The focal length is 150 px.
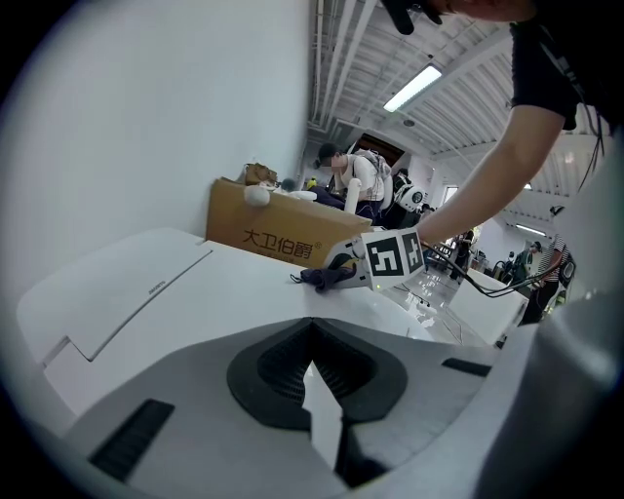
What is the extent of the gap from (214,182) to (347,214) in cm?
67.5

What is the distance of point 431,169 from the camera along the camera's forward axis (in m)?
3.35

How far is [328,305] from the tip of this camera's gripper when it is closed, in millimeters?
161

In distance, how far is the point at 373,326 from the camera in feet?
0.77

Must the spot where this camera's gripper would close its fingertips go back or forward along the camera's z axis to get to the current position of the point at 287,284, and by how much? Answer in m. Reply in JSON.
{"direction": "forward", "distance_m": 0.177}

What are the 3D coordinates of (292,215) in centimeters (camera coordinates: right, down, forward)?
(-9.0, -14.1, 64.8)

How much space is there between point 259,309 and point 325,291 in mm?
145

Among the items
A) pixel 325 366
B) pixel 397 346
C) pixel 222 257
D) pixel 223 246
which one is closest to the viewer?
pixel 397 346

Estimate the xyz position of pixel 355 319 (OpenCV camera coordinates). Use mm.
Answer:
(77, 129, 241)

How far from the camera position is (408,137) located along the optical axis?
2.84 m

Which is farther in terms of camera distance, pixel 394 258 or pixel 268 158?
pixel 268 158

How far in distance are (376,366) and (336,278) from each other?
0.24m

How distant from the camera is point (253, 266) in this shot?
1.004 feet

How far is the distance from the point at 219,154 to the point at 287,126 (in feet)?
4.75

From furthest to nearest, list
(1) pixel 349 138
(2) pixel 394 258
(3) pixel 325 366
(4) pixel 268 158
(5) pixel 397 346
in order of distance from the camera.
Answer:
(1) pixel 349 138 → (4) pixel 268 158 → (2) pixel 394 258 → (3) pixel 325 366 → (5) pixel 397 346

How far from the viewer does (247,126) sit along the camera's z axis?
0.72 meters

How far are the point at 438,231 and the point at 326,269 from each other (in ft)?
0.73

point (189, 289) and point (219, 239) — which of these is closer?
point (189, 289)

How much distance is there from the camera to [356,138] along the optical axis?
342.6cm

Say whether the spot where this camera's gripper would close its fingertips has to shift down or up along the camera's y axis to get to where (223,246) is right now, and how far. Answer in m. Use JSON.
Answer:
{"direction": "up", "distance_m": 0.056}

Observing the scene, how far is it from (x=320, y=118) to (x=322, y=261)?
373.9 centimetres

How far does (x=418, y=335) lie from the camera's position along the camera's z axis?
0.23 meters

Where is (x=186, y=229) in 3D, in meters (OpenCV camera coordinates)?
(-0.541, -0.076, 0.520)

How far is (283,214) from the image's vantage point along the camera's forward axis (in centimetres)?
64.4

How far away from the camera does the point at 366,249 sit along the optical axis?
8.42 inches

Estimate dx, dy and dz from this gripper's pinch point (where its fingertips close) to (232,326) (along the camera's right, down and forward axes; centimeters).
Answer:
(-10.6, 4.4, 4.6)

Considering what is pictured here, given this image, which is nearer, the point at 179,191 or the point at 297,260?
the point at 179,191
